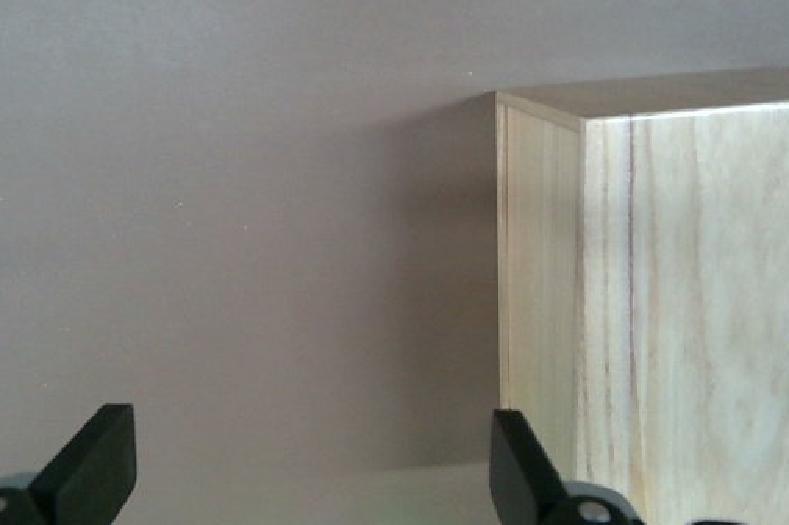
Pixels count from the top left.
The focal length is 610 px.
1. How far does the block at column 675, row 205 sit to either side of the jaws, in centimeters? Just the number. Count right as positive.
21.5
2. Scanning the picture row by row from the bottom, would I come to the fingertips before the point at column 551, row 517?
no
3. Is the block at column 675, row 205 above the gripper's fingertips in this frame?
yes
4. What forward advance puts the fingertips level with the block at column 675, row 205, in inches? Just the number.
8.7
